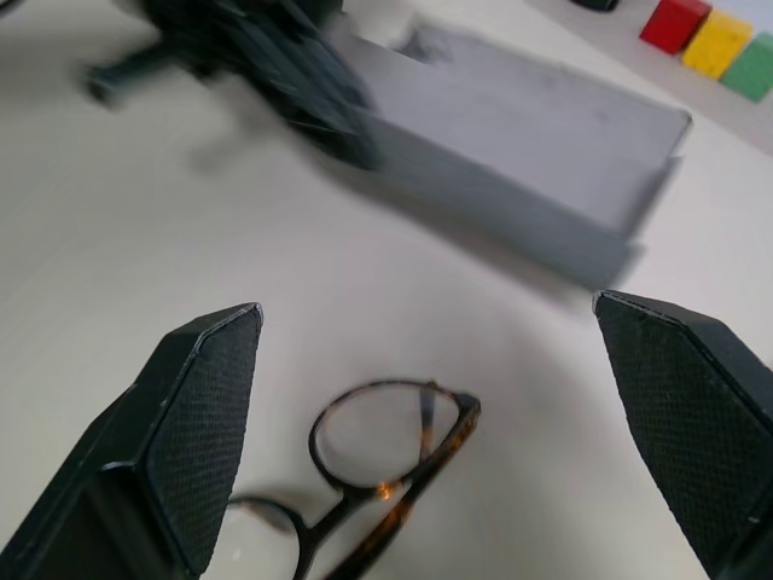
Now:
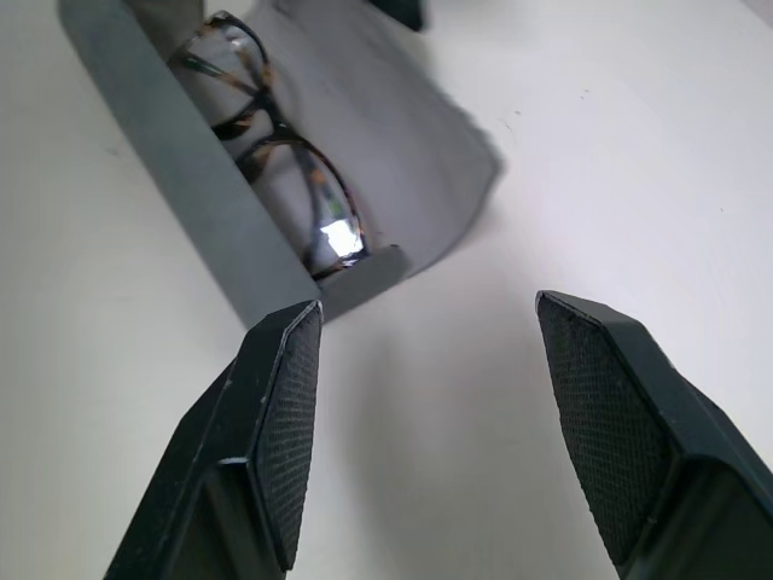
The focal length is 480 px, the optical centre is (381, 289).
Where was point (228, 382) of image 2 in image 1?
on the gripper
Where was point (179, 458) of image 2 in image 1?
on the gripper
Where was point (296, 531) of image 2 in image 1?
on the gripper
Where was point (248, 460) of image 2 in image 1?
on the gripper
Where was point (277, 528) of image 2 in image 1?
on the gripper
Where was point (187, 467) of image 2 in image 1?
on the gripper
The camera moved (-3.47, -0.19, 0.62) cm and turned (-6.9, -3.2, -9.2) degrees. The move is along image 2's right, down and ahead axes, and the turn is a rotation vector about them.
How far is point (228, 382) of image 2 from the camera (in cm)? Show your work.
Same point in image 1: it moves with the camera, so can't triangulate
Estimated depth ~ 6.8 cm
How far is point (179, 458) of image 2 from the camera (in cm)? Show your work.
Same point in image 1: it moves with the camera, so can't triangulate
Estimated depth ~ 5.9 cm
